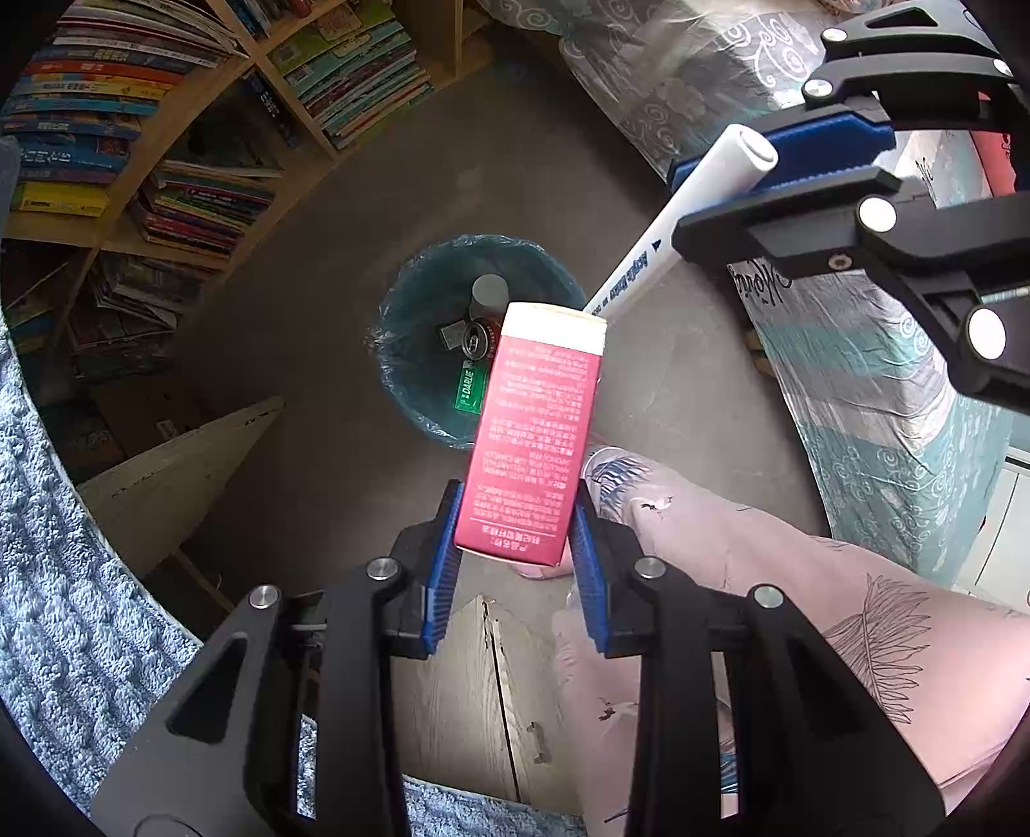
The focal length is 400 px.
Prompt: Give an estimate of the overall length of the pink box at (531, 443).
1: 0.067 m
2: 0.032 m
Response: 1

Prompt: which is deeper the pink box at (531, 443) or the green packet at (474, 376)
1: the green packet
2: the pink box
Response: 1

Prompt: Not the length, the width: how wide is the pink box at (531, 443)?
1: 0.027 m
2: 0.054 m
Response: 1

